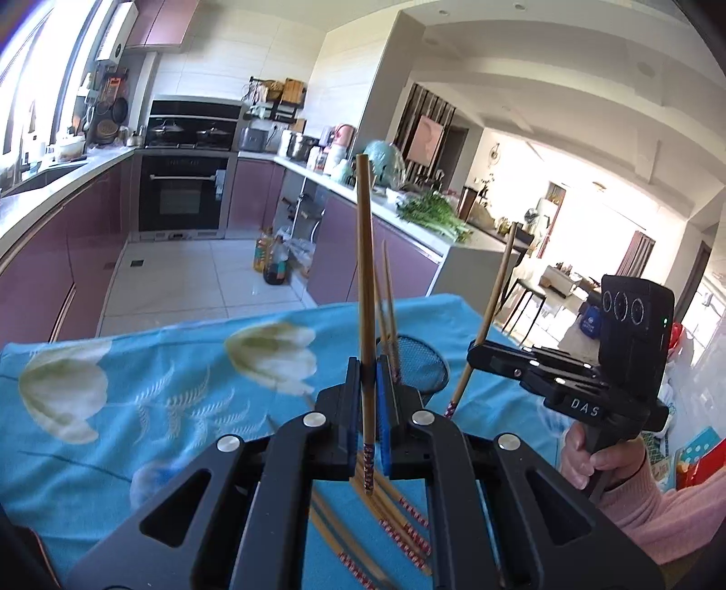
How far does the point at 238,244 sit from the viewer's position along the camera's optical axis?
2252 mm

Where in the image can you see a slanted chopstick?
(490, 313)

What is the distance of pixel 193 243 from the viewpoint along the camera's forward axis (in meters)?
2.04

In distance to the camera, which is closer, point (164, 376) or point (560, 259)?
point (164, 376)

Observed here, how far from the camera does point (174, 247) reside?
188.7cm

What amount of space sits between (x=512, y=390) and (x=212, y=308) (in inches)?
61.69

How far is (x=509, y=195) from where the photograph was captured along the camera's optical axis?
4872 millimetres

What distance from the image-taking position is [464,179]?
426.6 centimetres

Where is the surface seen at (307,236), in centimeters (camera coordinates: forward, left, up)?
(182.2, 38.6, 37.6)

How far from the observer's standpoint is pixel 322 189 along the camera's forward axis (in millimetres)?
1580

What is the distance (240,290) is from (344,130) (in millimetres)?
1281

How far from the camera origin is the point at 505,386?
43.2 centimetres

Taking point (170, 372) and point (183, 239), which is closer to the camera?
point (170, 372)

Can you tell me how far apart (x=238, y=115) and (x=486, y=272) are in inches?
98.54

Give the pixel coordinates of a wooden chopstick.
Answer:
(365, 272)

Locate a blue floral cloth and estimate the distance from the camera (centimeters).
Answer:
[159, 385], 23.5 centimeters

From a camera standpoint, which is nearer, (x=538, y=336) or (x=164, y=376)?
(x=164, y=376)

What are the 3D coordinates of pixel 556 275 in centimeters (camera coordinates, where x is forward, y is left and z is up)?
(395.2, -325.7, 29.9)

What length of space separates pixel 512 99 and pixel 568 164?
96.95 inches

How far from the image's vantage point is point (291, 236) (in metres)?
1.89
